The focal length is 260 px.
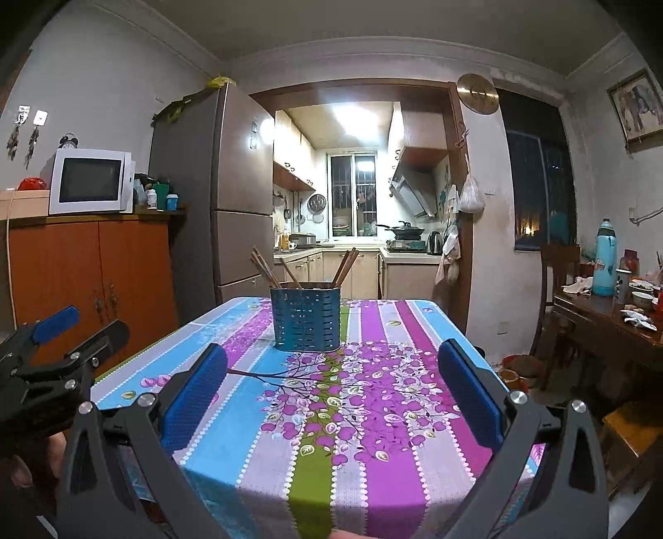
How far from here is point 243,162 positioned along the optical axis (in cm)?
119.1

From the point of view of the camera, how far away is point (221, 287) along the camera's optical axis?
1.095 m

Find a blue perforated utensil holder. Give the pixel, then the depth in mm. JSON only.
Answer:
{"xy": [306, 319], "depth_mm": 515}

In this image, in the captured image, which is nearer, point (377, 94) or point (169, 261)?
point (169, 261)

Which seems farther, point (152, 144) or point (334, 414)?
point (152, 144)

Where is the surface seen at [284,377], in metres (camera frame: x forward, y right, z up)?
(0.425, -0.087, -0.186)

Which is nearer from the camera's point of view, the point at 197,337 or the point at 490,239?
the point at 197,337

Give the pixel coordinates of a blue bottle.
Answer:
(604, 259)

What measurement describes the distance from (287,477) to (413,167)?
259.3 cm

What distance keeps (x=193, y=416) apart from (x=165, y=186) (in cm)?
123.6

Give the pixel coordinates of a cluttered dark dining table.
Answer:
[601,315]

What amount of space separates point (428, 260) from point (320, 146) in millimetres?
2631

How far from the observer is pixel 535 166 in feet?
4.559

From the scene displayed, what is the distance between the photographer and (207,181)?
103.7cm

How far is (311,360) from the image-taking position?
49.2 centimetres

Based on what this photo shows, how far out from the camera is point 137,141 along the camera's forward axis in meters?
1.010

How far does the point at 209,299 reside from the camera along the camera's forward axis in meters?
1.115

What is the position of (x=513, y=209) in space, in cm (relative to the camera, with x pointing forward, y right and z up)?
(141.1, 126.6, 45.3)

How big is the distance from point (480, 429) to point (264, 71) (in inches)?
91.49

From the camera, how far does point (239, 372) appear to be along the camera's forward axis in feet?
1.423

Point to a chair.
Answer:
[555, 265]
